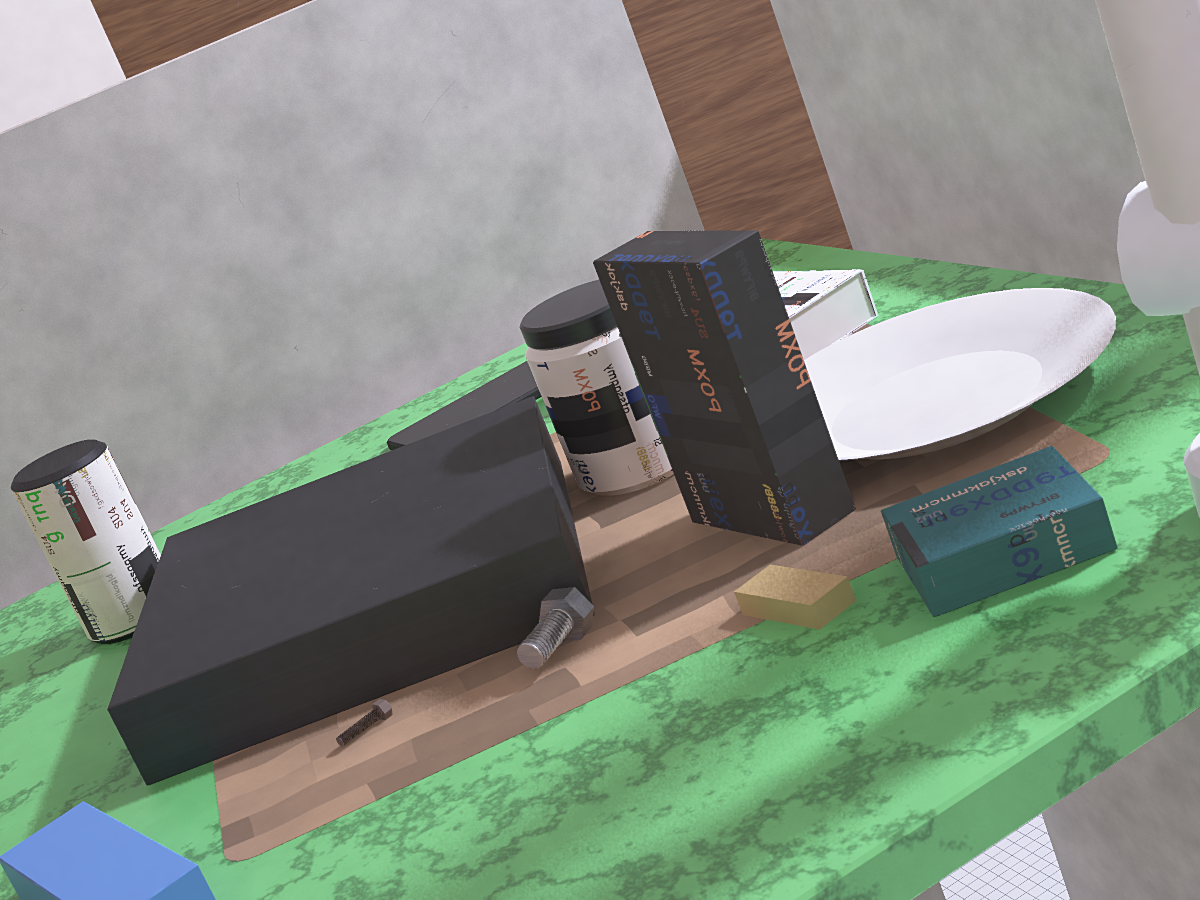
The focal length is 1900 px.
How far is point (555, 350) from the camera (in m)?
1.127
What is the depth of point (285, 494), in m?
1.229
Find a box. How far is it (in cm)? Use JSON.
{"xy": [998, 530], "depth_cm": 86.6}
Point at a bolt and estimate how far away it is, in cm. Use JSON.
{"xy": [556, 625], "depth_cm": 97.4}
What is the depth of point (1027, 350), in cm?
111.8
